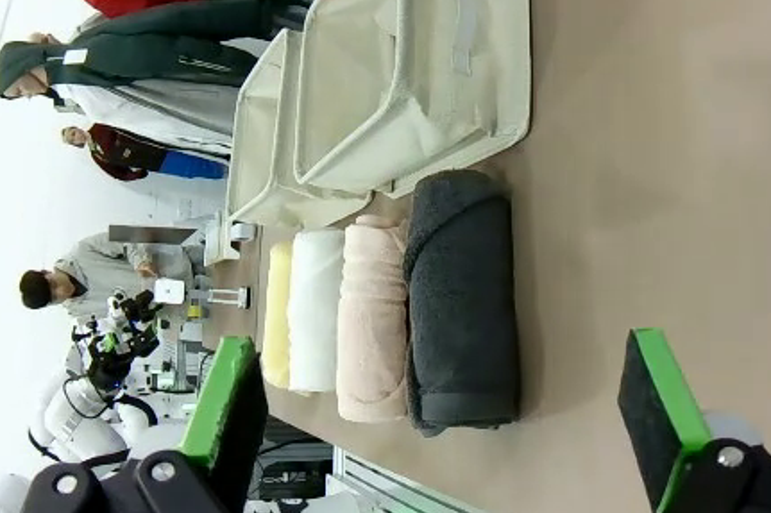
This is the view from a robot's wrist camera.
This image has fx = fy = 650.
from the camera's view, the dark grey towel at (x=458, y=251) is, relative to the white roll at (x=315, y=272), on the right.
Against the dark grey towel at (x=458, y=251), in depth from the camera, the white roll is farther.
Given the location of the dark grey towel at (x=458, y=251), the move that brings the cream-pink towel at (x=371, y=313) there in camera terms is 8.7 cm to the right, 7.8 cm up and 14.0 cm back.
